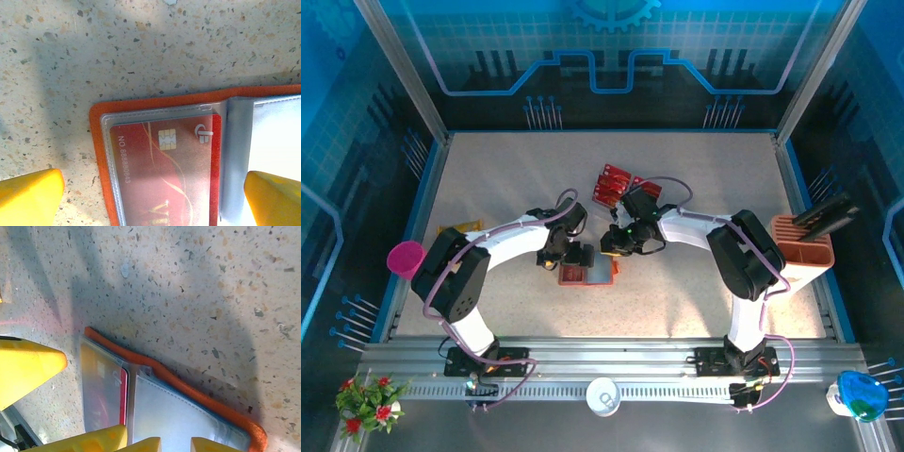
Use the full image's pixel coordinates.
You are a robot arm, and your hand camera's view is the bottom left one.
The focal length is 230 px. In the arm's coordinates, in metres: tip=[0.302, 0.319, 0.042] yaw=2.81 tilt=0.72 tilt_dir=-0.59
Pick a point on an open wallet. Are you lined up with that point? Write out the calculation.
Open wallet: pixel (177, 420)
Where the gripper would land if it went straight down: (207, 424)
Error right in the picture: about -0.019 m
Error up in the picture: about -0.004 m
Picture right, in the arm's axes = (cos(yaw), sin(yaw)) = (cos(2.81), sin(2.81)) = (-0.946, 0.326)
Picture up, in the arm's axes = (-sin(yaw), cos(yaw)) = (-0.326, -0.946)
Move = error right * picture right + error up * picture up = -0.019 * (-0.946, 0.326) + (-0.004) * (-0.326, -0.946) = (0.019, -0.002) m
Goal = tip + move = (0.302, 0.319) + (0.019, -0.002) = (0.321, 0.317) m
Distance to move = sqrt(0.019^2 + (-0.002)^2) = 0.019 m
Lined up (within 0.02 m)? 0.019 < 0.02, so yes
